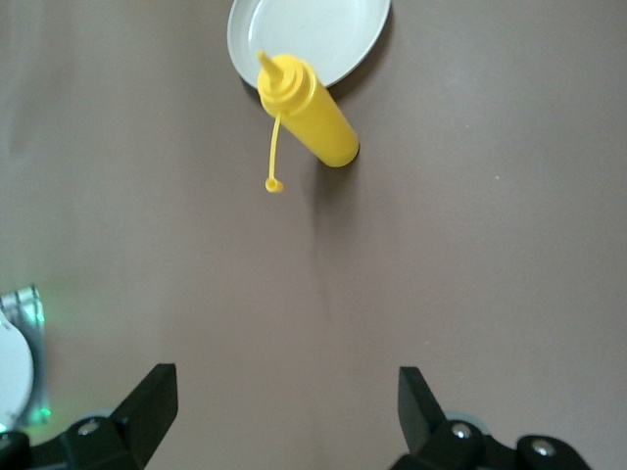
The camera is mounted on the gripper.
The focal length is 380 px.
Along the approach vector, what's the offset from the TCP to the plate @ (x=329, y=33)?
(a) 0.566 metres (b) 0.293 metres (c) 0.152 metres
b
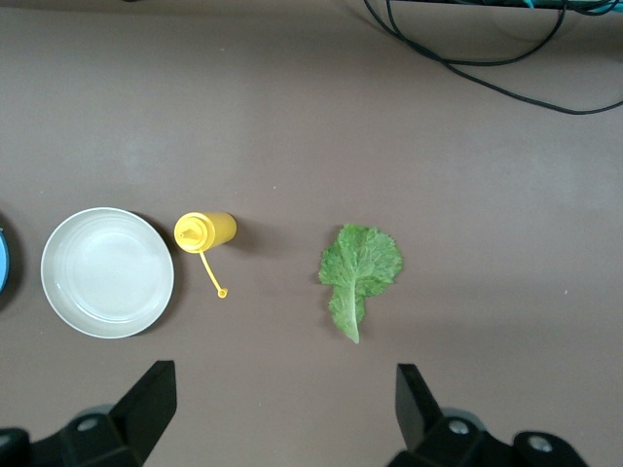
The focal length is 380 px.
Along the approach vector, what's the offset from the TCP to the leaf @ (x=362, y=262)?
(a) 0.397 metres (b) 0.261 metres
a
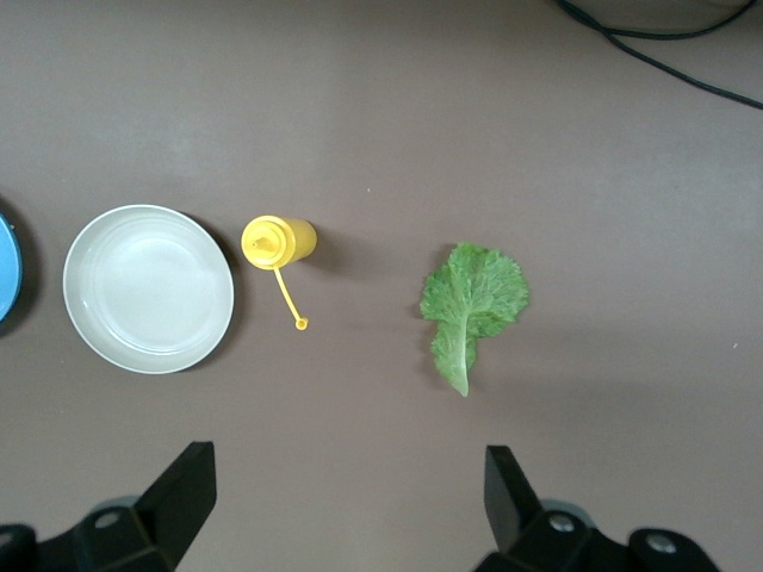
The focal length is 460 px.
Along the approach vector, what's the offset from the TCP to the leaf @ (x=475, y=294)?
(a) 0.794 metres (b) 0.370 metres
b
